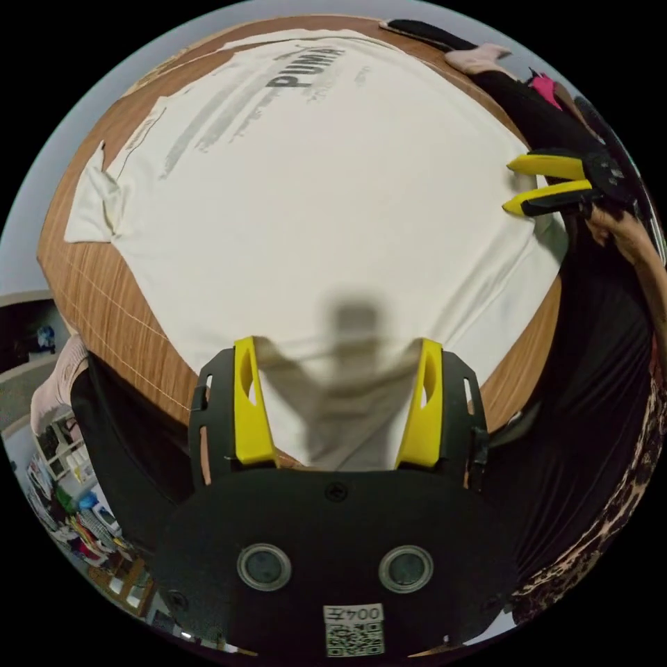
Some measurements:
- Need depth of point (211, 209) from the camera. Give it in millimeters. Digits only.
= 165
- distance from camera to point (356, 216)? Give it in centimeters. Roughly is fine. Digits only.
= 17
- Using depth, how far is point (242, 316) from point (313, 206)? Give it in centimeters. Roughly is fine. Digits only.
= 13
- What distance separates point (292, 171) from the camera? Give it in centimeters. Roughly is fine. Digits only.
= 16
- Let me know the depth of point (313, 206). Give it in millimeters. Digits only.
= 172
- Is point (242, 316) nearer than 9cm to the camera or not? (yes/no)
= No.
